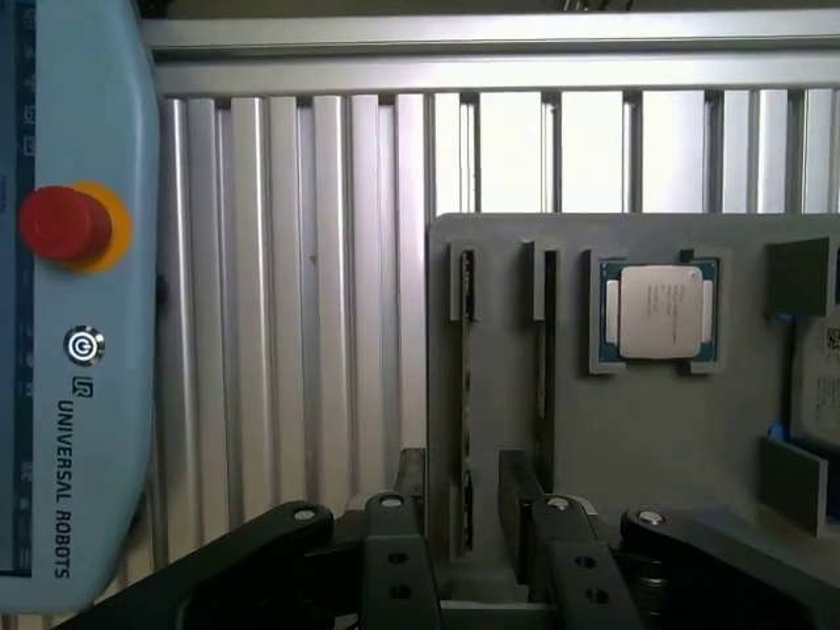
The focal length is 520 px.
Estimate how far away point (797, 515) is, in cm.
22.5
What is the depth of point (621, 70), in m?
0.248
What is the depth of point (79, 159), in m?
0.211
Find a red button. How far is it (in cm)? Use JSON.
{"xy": [66, 226], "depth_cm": 19.4}
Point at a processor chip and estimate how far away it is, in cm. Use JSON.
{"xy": [660, 311], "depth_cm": 23.2}
